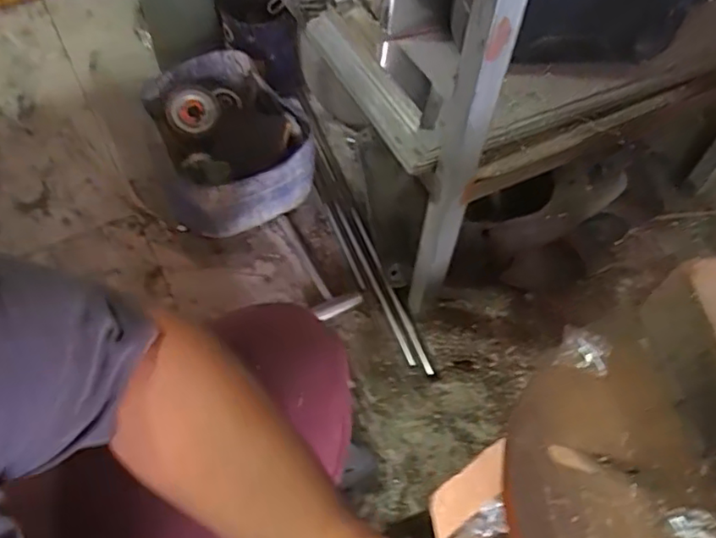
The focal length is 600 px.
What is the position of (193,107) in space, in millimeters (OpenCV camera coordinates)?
(-332, -326, 1182)

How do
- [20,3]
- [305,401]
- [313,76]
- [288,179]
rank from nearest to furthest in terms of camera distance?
[305,401] < [288,179] < [313,76] < [20,3]

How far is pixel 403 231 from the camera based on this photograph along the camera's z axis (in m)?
1.13

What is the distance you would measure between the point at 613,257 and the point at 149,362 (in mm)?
1026

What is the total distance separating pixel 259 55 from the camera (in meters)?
1.36

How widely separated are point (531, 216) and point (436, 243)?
0.789 feet

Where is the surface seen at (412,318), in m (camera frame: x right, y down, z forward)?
(0.098, 0.091, 1.099)

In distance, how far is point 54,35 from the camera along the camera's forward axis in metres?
1.56

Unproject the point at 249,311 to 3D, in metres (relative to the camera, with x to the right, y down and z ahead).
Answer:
(-0.093, 0.036, 0.502)

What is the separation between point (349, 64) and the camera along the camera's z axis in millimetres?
916

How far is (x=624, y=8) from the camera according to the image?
822 mm

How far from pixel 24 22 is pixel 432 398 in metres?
1.48

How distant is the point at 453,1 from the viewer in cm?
90.7

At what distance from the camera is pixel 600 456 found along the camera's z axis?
0.45 metres

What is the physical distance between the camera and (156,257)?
1.21m

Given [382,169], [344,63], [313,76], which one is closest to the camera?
[344,63]

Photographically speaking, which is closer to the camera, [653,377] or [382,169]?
[653,377]

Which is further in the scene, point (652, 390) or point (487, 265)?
point (487, 265)

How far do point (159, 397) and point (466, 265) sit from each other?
825 millimetres

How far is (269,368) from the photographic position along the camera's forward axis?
1.484ft

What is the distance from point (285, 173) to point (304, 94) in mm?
459

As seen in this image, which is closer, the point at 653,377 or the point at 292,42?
the point at 653,377

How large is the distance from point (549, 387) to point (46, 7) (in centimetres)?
169.9
